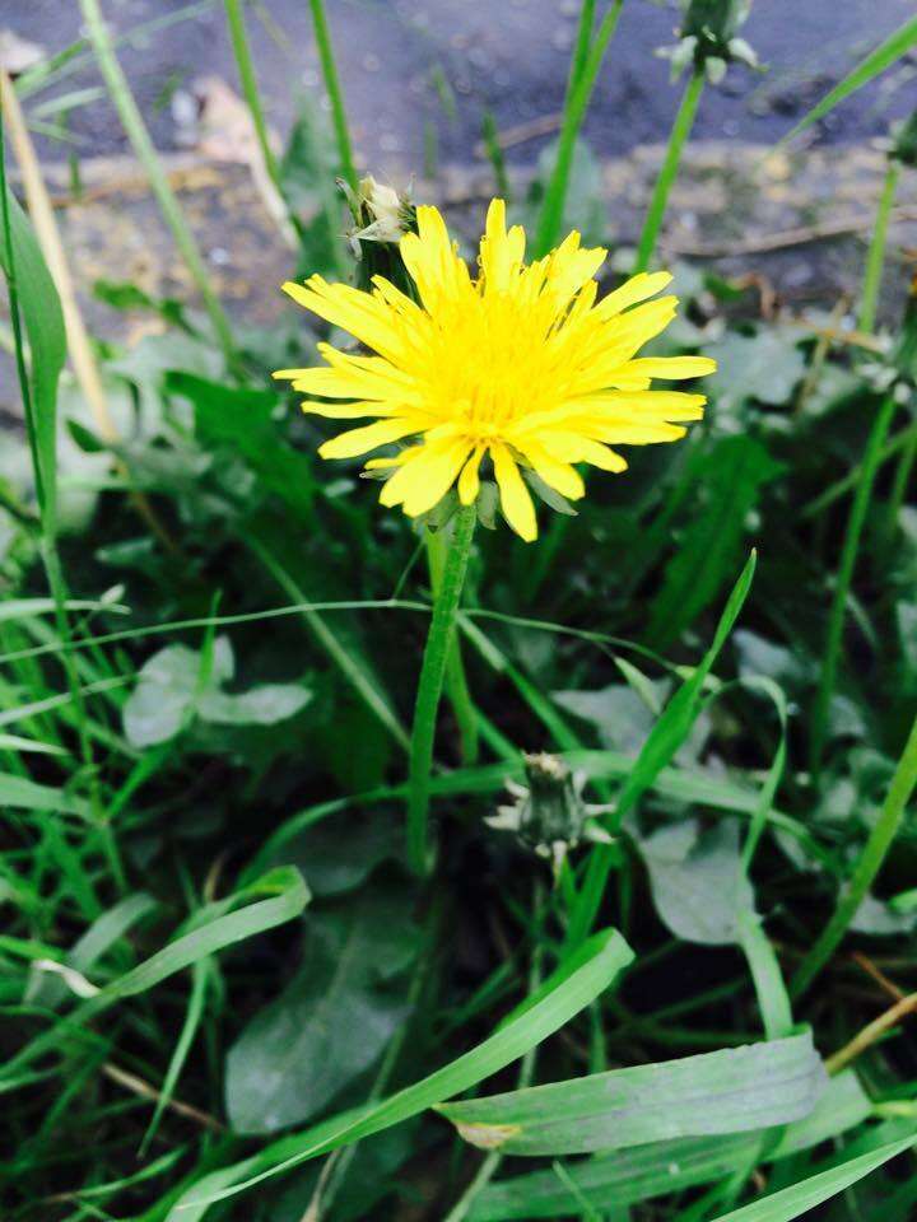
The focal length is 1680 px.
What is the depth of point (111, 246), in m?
0.30
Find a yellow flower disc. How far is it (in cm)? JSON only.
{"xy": [497, 368], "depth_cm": 16.3}
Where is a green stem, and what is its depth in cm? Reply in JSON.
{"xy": [848, 575], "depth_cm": 21.9}
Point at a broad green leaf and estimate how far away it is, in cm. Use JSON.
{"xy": [438, 1082], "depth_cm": 15.8}
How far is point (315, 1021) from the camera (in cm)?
20.4
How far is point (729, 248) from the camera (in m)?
0.29
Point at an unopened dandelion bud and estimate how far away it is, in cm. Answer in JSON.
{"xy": [378, 231], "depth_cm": 16.6}
